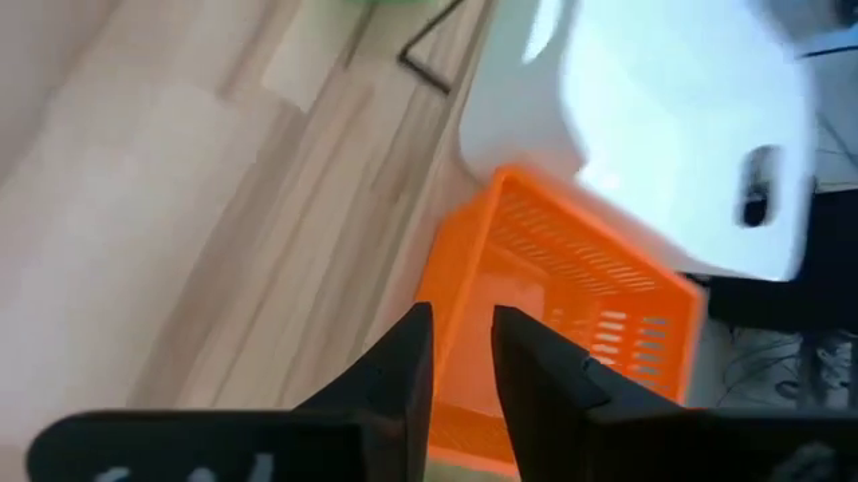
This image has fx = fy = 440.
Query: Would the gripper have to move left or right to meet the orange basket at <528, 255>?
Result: The orange basket at <528, 255>? right.
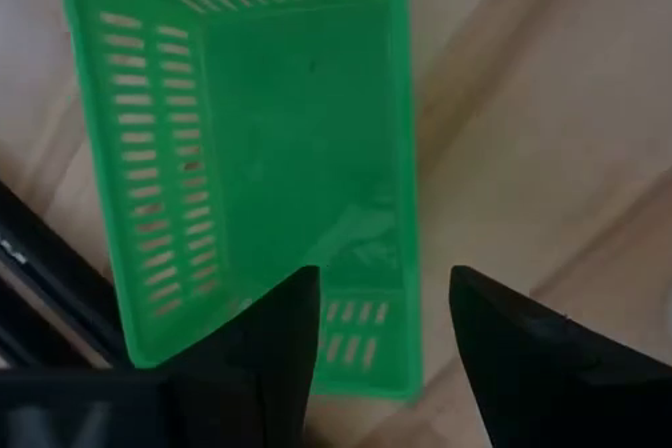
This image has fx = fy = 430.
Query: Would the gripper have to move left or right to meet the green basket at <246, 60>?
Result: The green basket at <246, 60>? left.
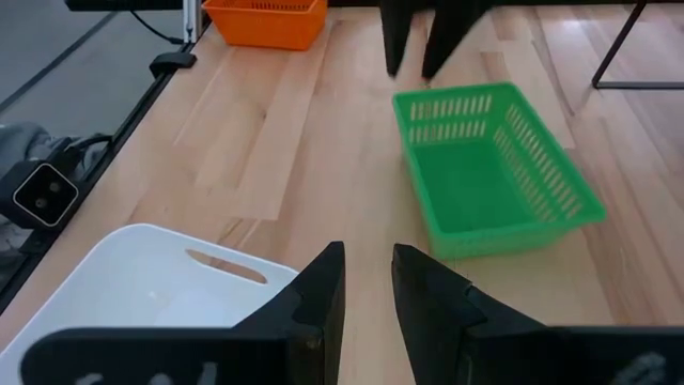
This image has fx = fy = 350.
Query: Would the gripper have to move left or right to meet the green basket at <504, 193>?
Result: The green basket at <504, 193>? right.
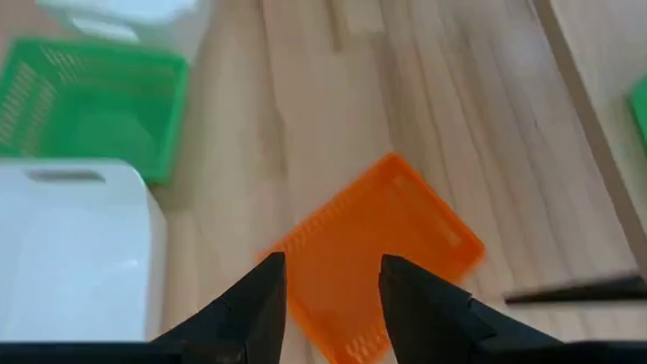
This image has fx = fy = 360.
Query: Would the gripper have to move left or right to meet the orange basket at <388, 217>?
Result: The orange basket at <388, 217>? right.
